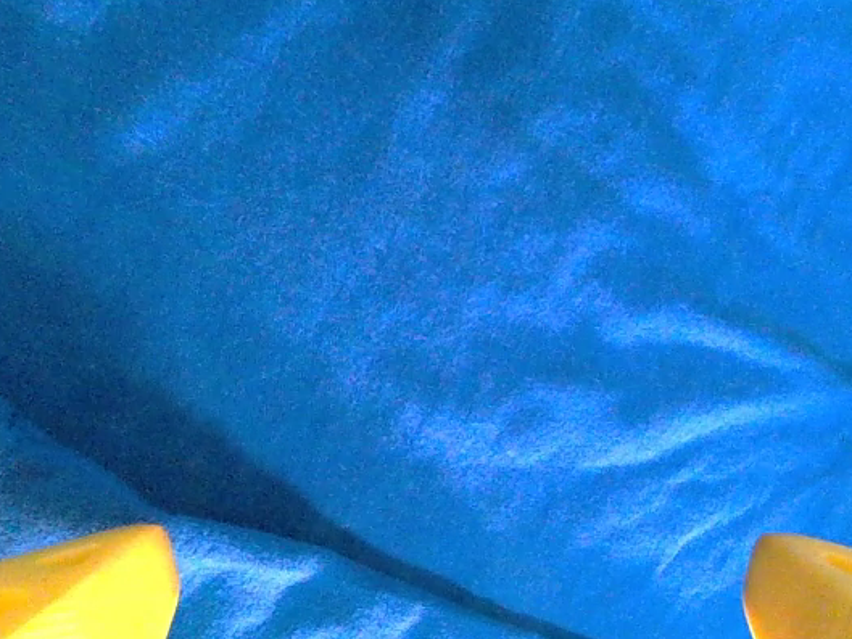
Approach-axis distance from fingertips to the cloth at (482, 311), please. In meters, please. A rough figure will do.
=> Estimated 0.06 m.
